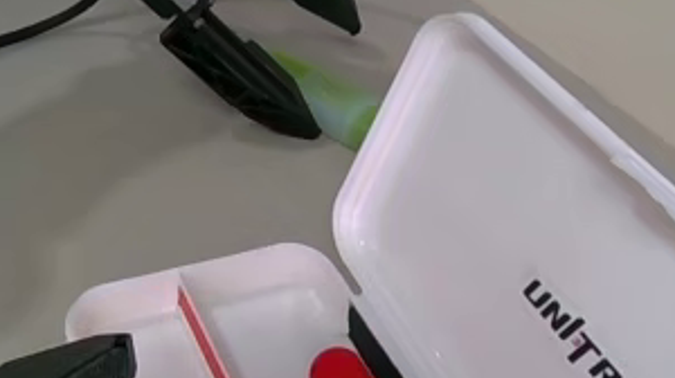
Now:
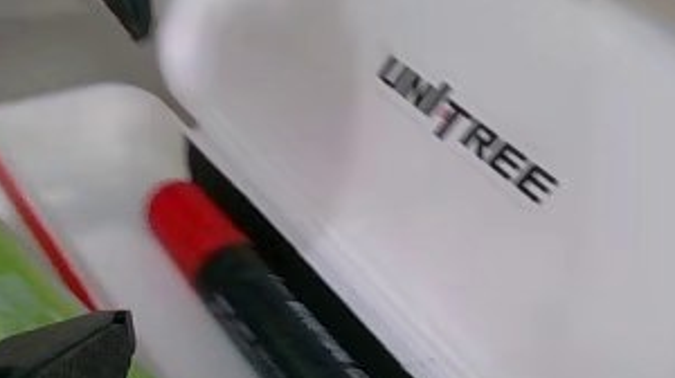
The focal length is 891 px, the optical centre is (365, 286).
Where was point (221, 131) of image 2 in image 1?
[385, 307]
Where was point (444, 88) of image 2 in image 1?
[579, 322]
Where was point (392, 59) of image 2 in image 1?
[537, 282]
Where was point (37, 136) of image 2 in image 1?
[226, 283]
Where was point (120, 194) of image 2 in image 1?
[291, 350]
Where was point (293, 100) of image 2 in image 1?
[447, 292]
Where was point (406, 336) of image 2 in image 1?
out of view
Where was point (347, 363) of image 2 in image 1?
out of view
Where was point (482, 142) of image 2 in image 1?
out of view
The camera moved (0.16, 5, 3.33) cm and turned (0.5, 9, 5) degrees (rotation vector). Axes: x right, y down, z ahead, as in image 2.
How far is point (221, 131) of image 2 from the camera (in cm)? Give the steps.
In image 1: (385, 307)
Lens distortion: small
Without the rotation = (385, 307) rotated by (-0.5, -9, -5) degrees = (247, 319)
Disparity in y = 319 - 131 = 188 px
Pixels from centre = 319 - 286 = 33 px
Depth = (focal length × move down - pixels from centre × move ahead) / disparity = (891 × 5 - 33 × 3.33) / 188 = (4455 - 109.89) / 188 = 4345.11 / 188 = 23.1 cm
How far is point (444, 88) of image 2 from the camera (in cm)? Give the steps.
In image 1: (579, 322)
Lens distortion: small
Without the rotation = (579, 322) rotated by (-0.5, -9, -5) degrees = (438, 316)
Disparity in y = 316 - 88 = 228 px
Pixels from centre = 316 - 286 = 30 px
Depth = (focal length × move down - pixels from centre × move ahead) / disparity = (891 × 5 - 30 × 3.33) / 228 = (4455 - 99.9) / 228 = 4355.1 / 228 = 19.1 cm
